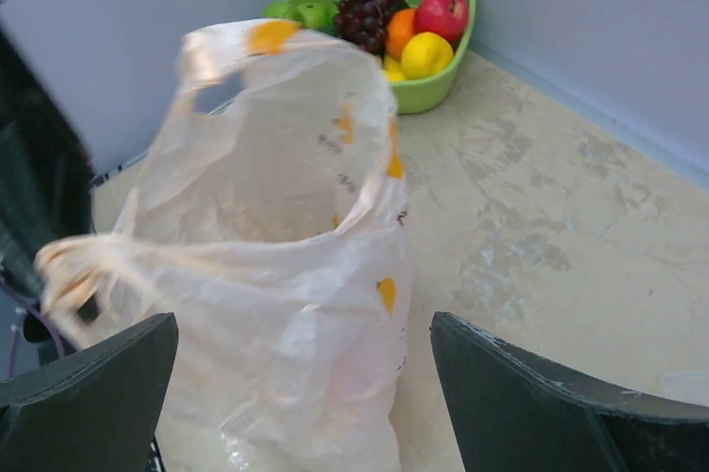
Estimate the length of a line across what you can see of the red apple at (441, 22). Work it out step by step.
Actual size ~ 7.5 cm
Opposite edges: (414, 22), (467, 22)
Size in the image = 467 - 414 = 53 px
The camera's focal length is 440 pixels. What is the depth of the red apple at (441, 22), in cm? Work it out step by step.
Distance from the camera = focal length * actual size / size in the image = 440 * 7.5 / 53 = 62.3 cm
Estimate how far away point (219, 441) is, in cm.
50.8
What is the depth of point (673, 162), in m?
0.528
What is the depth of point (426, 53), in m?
0.598
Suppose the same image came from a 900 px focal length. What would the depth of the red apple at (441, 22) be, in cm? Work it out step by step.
Distance from the camera = focal length * actual size / size in the image = 900 * 7.5 / 53 = 127.4 cm
